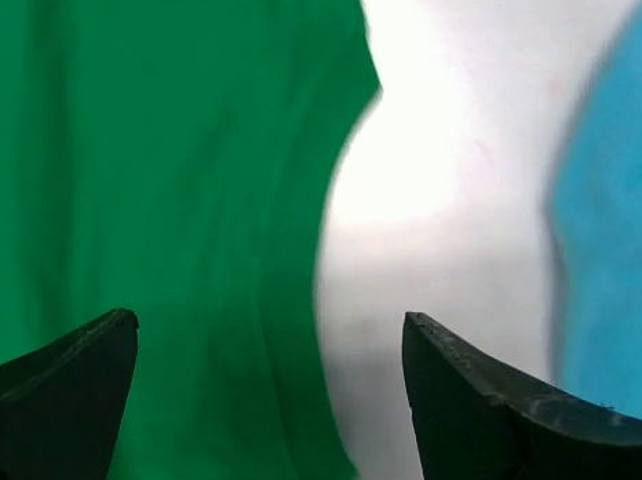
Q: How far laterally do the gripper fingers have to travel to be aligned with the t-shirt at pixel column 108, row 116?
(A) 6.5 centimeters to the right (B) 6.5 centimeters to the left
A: (B) 6.5 centimeters to the left
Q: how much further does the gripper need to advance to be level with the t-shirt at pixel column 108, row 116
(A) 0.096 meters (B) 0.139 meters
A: (A) 0.096 meters
